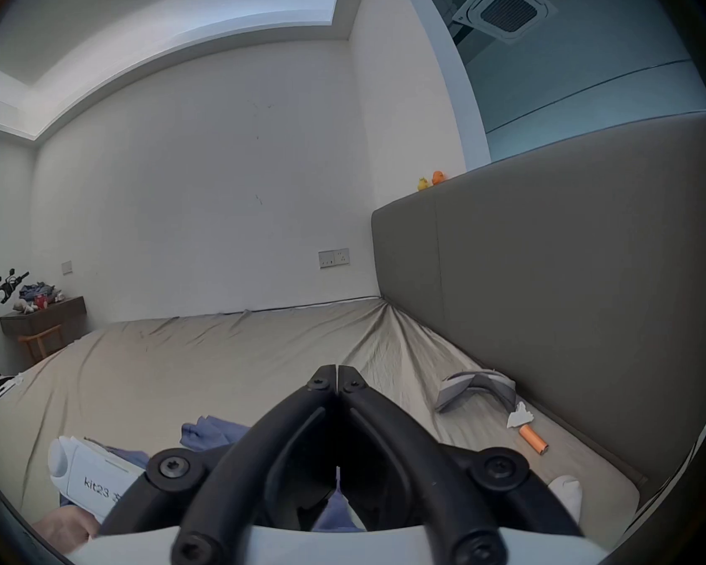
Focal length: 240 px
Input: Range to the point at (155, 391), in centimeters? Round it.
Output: 51
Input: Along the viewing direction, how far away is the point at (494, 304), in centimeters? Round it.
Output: 46
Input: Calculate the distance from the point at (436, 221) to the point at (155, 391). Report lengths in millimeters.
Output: 997
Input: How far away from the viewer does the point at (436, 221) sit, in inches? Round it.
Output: 26
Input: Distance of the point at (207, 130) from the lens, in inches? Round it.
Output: 42
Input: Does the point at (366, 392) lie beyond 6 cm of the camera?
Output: yes
